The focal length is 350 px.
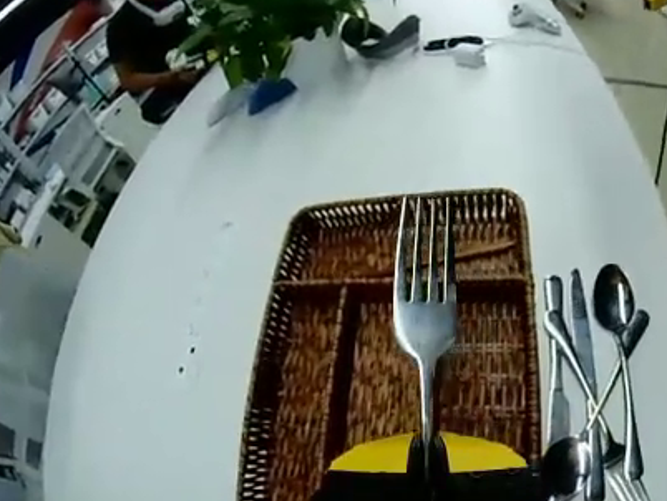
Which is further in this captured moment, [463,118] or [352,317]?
[463,118]

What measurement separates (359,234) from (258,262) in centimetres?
14.8

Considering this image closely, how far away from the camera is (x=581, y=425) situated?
21.1 centimetres

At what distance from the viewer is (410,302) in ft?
0.435

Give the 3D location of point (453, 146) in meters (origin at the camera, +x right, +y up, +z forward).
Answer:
(0.155, 0.142, 0.436)

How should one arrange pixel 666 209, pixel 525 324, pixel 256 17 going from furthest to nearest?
pixel 666 209, pixel 256 17, pixel 525 324

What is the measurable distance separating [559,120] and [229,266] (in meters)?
0.510

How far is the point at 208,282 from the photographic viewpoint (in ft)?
1.616

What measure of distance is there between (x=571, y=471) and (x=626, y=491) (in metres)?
0.071

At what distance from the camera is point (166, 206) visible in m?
0.685

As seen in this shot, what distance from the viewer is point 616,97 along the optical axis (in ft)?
3.936

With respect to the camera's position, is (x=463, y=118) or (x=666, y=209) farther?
(x=666, y=209)

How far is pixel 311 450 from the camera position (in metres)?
0.298

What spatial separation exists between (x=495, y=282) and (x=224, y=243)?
1.298 feet

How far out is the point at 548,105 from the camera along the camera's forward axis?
0.414 m

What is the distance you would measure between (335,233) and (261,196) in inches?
7.02

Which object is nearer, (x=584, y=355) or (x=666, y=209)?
(x=584, y=355)

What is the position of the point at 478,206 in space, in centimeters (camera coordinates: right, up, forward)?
(14.7, 4.8, 33.6)

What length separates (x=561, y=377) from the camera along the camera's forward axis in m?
0.240

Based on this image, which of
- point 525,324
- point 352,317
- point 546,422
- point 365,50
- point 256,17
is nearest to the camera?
point 546,422

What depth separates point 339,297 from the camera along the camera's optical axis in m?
0.358

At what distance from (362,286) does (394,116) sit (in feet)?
1.046

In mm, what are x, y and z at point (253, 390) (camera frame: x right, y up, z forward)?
(-82, -130, 311)
